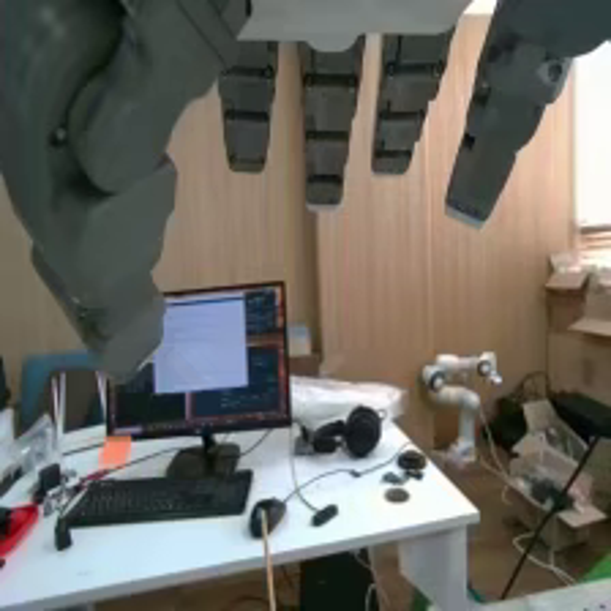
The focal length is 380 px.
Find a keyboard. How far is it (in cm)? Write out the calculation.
Location: (105, 500)
Edge pixels: (73, 505), (248, 492)
Span in pixels = √((248 − 73)² + (505 − 492)²) = 175 px
Real span ≈ 44.2 cm
Depth = focal length × real span / span in pixels = 380 × 44.2 / 175 = 96.0 cm
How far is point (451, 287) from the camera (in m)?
2.850
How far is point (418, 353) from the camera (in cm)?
278.3
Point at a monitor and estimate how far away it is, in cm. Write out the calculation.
Location: (222, 358)
Edge pixels: (130, 383), (288, 375)
Span in pixels = √((288 − 130)² + (383 − 375)²) = 158 px
Real span ≈ 46.4 cm
Depth = focal length × real span / span in pixels = 380 × 46.4 / 158 = 111.6 cm
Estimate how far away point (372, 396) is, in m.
1.242
